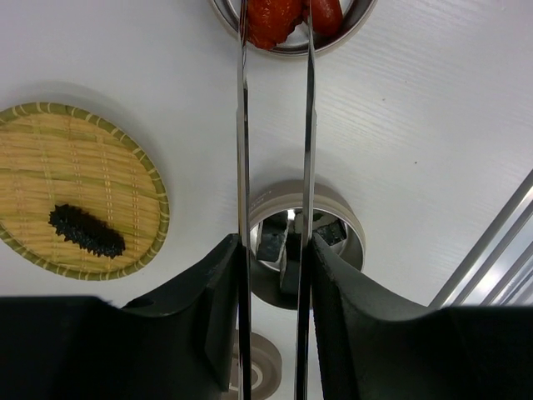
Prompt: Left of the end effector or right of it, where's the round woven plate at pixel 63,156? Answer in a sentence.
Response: To reach the round woven plate at pixel 63,156, the hand has to go left.

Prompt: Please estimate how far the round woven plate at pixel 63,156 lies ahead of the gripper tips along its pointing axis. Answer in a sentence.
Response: Depth-wise, along the approach, the round woven plate at pixel 63,156 lies in front of the fingers by 0.132 metres.

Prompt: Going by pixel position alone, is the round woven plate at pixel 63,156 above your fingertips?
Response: Yes.

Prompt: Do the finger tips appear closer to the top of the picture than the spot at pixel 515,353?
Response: Yes.

